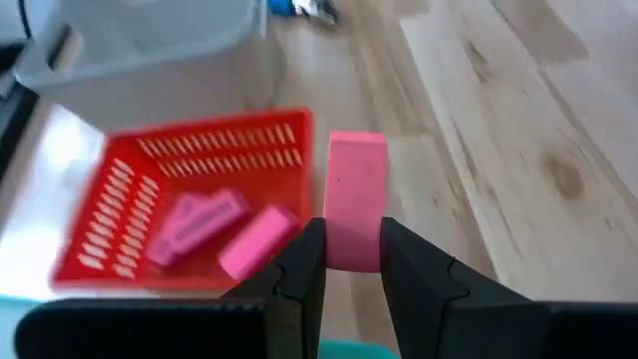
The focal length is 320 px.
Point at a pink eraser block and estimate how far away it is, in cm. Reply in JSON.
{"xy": [356, 189], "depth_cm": 10.8}
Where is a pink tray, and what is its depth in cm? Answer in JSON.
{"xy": [101, 261], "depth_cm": 20.8}
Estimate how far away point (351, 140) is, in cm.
11.3
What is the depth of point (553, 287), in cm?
18.5
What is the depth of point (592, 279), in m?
0.183
